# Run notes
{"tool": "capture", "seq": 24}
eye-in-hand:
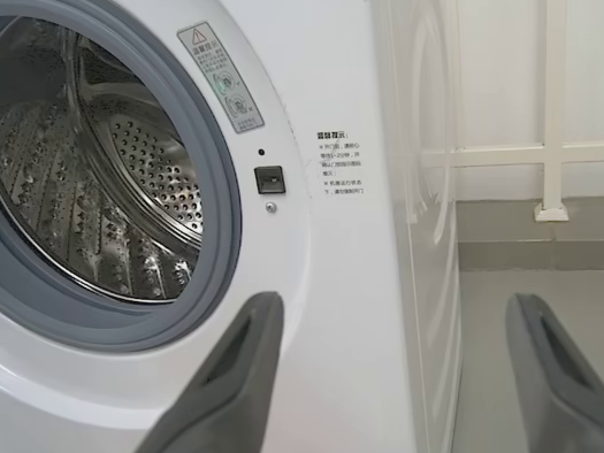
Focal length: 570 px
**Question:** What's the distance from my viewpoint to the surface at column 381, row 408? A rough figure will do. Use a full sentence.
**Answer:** The surface at column 381, row 408 is at a depth of 457 mm.

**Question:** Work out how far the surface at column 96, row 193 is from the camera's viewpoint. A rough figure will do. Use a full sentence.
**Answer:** In camera coordinates, the surface at column 96, row 193 has a depth of 870 mm.

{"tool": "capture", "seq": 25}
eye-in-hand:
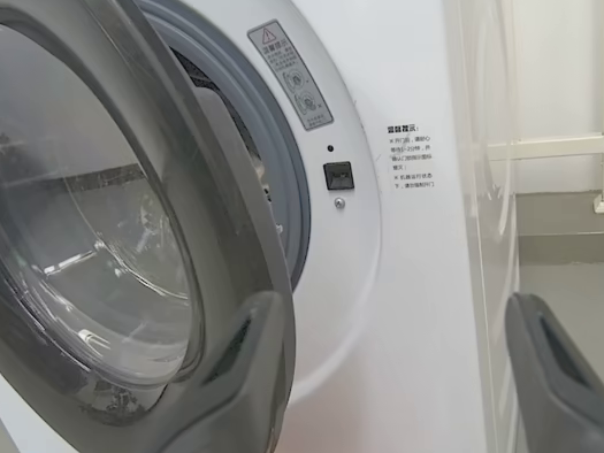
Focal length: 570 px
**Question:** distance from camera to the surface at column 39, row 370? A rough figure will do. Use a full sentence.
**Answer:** The distance from the camera to the surface at column 39, row 370 comes out to 582 mm.

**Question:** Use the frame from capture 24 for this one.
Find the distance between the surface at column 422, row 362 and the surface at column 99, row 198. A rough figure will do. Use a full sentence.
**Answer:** The Euclidean distance from the surface at column 422, row 362 to the surface at column 99, row 198 measures 578 mm.

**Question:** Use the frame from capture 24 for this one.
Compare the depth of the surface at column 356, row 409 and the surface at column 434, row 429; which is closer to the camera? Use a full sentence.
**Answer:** Of the surface at column 356, row 409 and the surface at column 434, row 429, the camera is closer to the surface at column 356, row 409.

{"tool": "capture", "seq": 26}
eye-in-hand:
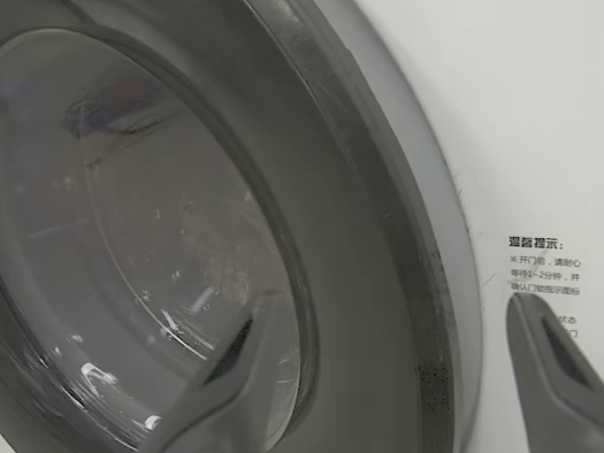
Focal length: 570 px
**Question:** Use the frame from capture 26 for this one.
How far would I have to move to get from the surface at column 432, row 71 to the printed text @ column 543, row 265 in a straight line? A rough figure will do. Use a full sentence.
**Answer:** The surface at column 432, row 71 and the printed text @ column 543, row 265 sit about 88 mm from each other.

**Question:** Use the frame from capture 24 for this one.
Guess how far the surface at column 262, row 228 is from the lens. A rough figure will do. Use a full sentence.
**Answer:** The camera sees the surface at column 262, row 228 at a depth of 449 mm.

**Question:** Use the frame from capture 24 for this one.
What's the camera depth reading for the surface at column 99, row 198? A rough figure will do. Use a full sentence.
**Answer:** Relative to the camera, the surface at column 99, row 198 sits at a depth of 871 mm.

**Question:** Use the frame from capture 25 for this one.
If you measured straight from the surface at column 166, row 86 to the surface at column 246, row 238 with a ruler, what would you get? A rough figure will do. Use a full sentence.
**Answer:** A string stretched from the surface at column 166, row 86 to the surface at column 246, row 238 would measure 80 mm.

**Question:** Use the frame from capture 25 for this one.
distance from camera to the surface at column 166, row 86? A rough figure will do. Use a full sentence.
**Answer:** The depth of the surface at column 166, row 86 is 275 mm.

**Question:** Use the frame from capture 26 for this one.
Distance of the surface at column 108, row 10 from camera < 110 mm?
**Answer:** No.

